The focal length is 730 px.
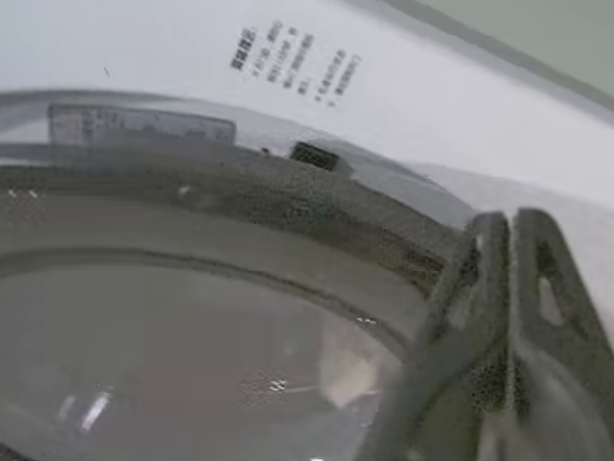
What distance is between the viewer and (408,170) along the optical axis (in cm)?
35.3

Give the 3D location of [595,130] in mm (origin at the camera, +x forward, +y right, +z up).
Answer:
(316, 131, 45)

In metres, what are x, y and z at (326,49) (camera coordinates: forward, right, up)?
(0.309, 0.007, 0.076)

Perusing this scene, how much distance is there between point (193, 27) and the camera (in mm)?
312

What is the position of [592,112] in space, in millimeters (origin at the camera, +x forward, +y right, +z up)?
(308, 127, 52)

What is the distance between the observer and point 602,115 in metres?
0.31

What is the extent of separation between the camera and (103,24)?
0.32 metres

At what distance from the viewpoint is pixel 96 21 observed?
0.32 m

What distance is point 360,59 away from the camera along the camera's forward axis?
1.015 feet

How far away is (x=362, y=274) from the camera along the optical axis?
32.2 centimetres

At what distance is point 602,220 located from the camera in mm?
357

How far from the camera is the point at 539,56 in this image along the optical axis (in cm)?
29.3
